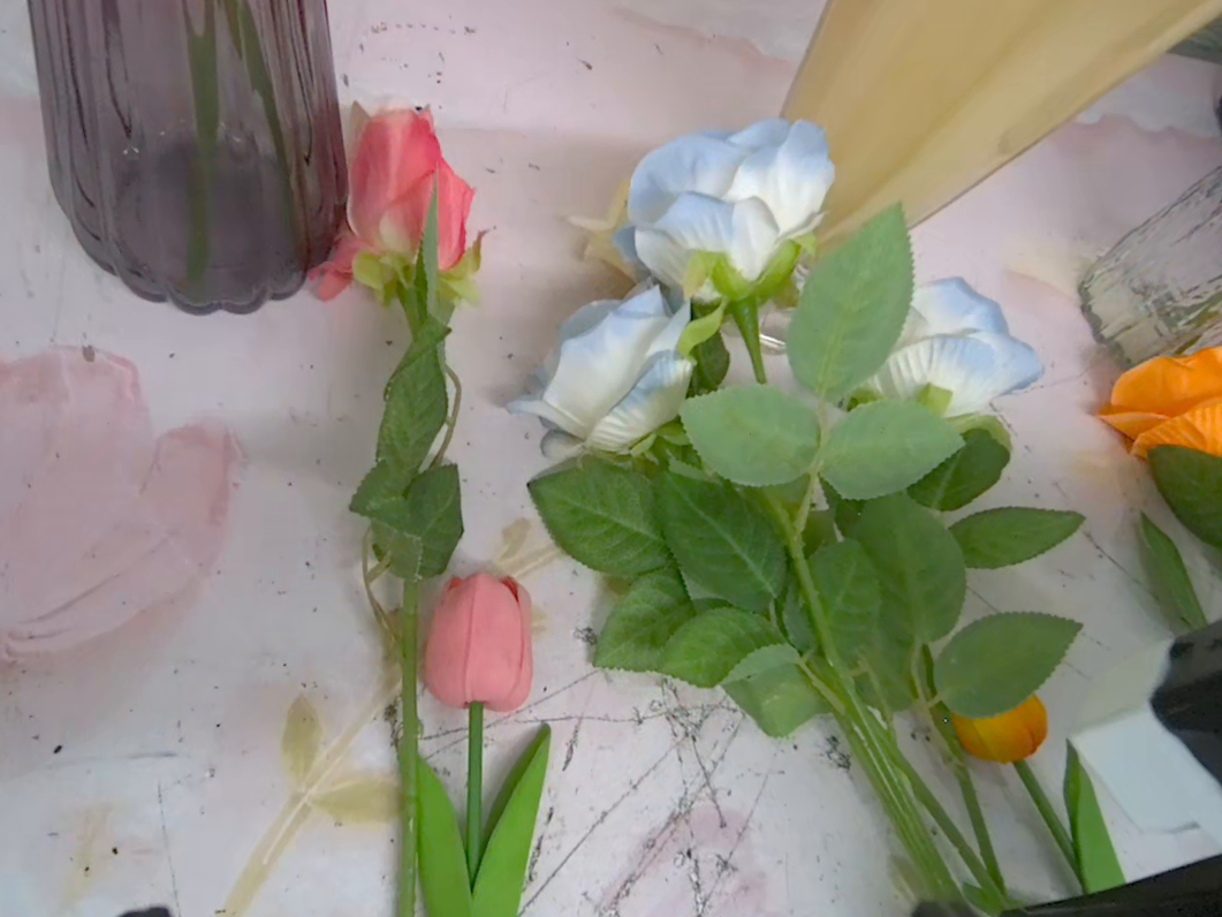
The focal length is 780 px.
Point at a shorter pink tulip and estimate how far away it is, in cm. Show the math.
Pixel: (478, 637)
Endpoints: (428, 635), (530, 647)
Apparent span = √((530 − 428)² + (647 − 635)²) = 103 px
Real span ≈ 3.4 cm
Distance from the camera = focal length × real span / apparent span = 780 × 3.4 / 103 = 25.7 cm
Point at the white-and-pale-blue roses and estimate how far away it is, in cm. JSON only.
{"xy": [726, 199], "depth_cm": 25.8}
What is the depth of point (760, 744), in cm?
30.4
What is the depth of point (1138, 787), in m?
0.173
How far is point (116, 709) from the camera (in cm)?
24.6
